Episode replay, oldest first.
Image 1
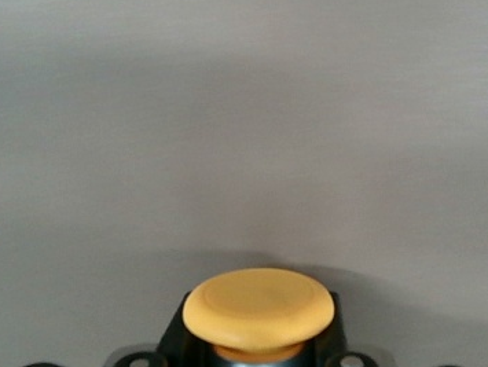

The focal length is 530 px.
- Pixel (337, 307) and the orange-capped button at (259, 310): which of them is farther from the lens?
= pixel (337, 307)
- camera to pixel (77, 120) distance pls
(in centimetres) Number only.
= 17.3
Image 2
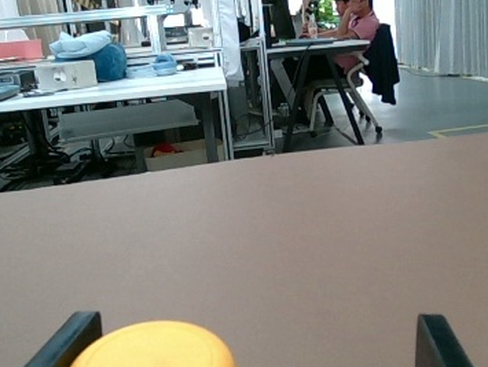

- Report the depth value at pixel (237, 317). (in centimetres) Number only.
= 29.3
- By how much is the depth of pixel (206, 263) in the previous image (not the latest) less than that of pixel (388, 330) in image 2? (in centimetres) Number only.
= 8.9
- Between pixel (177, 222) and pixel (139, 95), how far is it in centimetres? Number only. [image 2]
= 133.3
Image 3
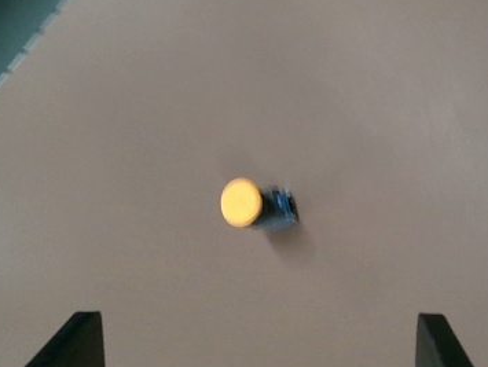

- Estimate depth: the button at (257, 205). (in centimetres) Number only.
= 44.9
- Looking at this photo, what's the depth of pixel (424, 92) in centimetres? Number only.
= 46.5
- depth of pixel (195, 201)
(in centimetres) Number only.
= 58.2
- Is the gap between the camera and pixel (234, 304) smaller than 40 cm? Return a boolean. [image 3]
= false
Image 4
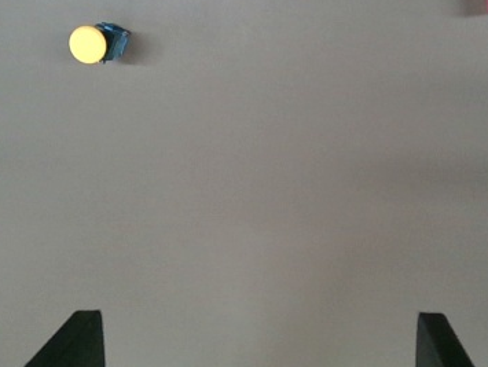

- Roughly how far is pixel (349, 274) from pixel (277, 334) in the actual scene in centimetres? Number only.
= 13.2
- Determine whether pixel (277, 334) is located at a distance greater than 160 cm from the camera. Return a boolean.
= false
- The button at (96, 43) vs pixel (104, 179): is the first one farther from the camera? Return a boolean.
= false
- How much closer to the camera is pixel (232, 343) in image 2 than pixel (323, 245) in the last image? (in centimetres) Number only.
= 40.4
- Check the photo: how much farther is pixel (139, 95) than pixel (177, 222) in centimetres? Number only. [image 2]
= 126.7
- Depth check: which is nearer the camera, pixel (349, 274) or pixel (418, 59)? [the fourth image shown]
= pixel (418, 59)
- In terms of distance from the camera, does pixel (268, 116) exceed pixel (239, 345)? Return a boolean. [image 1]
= true
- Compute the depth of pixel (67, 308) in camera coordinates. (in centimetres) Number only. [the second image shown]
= 32.5
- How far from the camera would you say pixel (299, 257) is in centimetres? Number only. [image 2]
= 35.1
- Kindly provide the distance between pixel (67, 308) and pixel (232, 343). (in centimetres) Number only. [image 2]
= 11.1
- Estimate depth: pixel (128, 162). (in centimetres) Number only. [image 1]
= 17.2
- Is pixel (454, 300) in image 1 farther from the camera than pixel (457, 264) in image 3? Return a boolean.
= false
